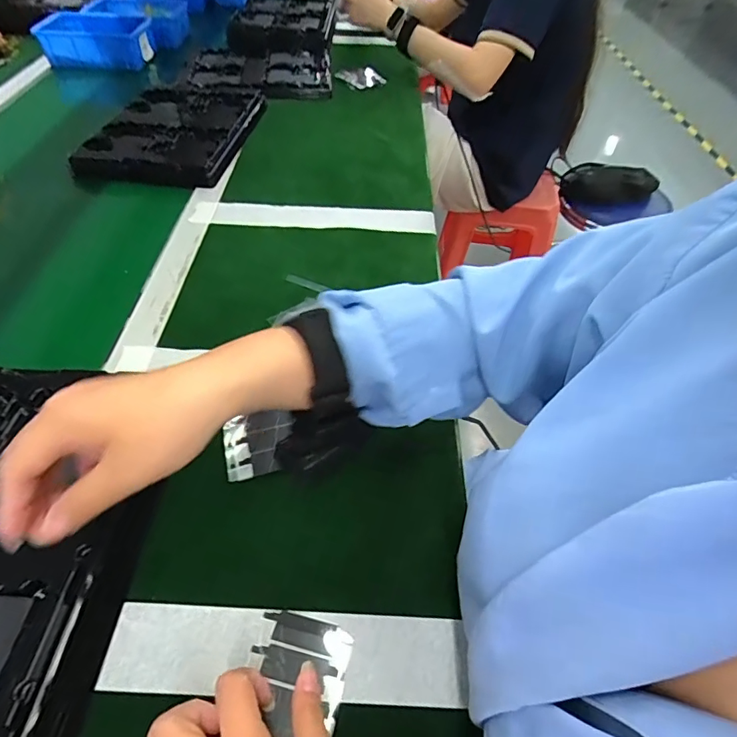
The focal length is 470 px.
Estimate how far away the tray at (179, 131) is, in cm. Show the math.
Edges: (70, 167), (264, 97)
True span ~ 33.0 cm
Span in the image = sqrt((264 - 70)**2 + (167 - 97)**2) = 206 px
Depth = focal length * true span / span in the image = 470 * 33.0 / 206 = 75.3 cm
